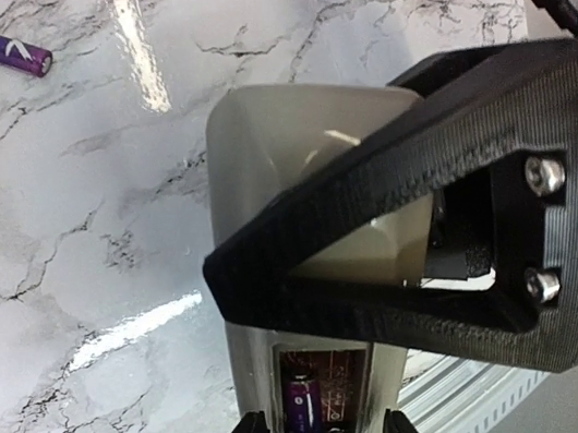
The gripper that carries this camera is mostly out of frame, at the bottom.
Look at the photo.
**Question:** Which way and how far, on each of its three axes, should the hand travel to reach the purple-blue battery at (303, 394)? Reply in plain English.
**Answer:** From the current fingertip position, the purple-blue battery at (303, 394) is reached by moving 0.006 meters to the left, 0.013 meters up and 0.002 meters forward.

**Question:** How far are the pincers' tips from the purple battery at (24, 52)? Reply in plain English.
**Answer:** The straight-line distance between the gripper tips and the purple battery at (24, 52) is 0.153 meters.

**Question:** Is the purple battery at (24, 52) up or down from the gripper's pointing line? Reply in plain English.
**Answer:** In the tool frame, pointing straight at the purple battery at (24, 52) requires the gripper to move up.

